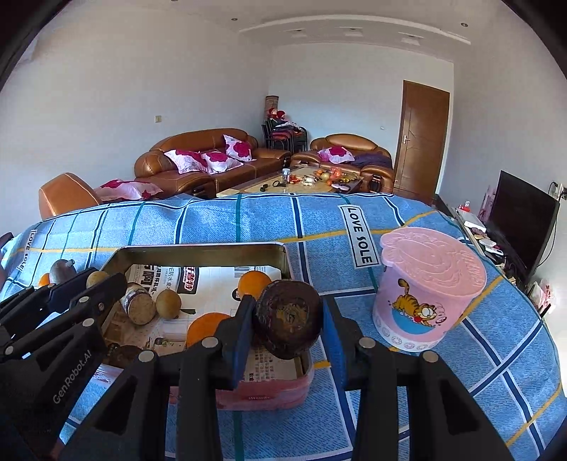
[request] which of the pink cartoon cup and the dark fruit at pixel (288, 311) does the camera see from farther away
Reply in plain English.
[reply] Of the two, the pink cartoon cup and the dark fruit at pixel (288, 311), the farther is the pink cartoon cup.
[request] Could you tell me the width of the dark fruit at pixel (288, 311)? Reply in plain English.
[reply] The estimated width of the dark fruit at pixel (288, 311) is 3 cm.
